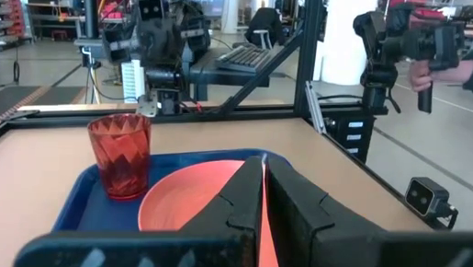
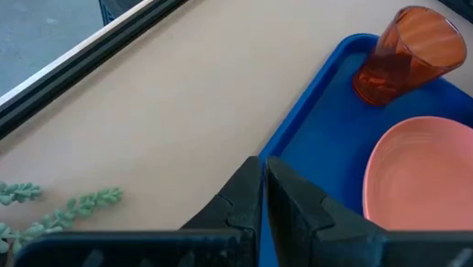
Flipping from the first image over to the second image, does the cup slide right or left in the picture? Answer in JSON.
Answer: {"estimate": "right"}
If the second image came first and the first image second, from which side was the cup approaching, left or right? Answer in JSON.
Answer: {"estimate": "right"}
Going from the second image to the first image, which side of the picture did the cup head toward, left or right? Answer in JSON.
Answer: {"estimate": "left"}
